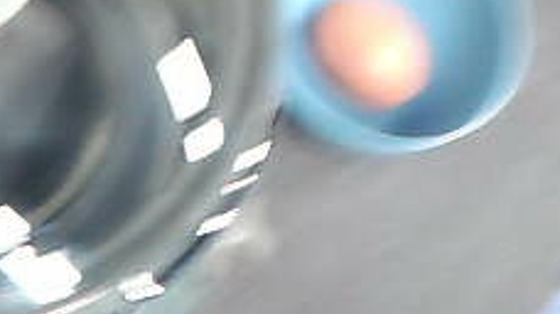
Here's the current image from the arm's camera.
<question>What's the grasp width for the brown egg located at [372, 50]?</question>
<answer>around 2.3 inches</answer>
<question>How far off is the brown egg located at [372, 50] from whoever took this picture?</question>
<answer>around 20.3 inches</answer>
